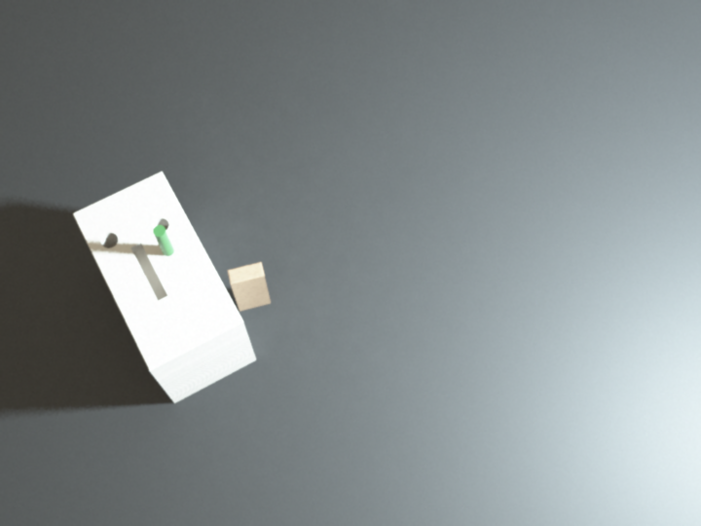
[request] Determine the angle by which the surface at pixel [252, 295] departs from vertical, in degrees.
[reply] 0°
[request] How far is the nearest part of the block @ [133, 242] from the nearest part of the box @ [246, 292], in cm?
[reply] 0.6 centimeters
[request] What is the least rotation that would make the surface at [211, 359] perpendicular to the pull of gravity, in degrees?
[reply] 90°
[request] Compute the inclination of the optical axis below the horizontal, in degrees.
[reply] 68°
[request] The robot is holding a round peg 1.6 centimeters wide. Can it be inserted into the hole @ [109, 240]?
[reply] Nope
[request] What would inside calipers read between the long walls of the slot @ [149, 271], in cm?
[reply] 0.7 centimeters
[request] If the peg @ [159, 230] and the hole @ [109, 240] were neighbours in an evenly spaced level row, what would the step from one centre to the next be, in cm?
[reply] 3.6 centimeters
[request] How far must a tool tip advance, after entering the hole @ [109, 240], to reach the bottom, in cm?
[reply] 1.6 centimeters
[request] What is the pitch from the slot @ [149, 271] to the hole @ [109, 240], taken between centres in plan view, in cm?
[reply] 3.2 centimeters
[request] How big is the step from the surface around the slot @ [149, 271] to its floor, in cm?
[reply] 0.7 centimeters
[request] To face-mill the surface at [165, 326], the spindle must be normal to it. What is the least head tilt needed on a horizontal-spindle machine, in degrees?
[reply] 90°
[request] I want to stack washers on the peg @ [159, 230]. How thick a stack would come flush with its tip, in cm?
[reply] 2.8 centimeters
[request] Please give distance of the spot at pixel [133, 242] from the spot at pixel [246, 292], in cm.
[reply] 7.9 centimeters
